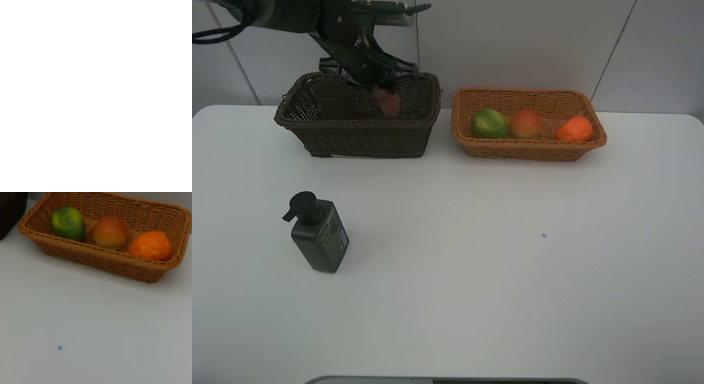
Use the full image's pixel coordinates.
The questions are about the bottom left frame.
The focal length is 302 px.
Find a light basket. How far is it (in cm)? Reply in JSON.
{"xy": [103, 255], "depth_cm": 49.1}
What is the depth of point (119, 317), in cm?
48.1
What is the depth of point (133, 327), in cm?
46.9
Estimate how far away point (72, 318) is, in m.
0.474
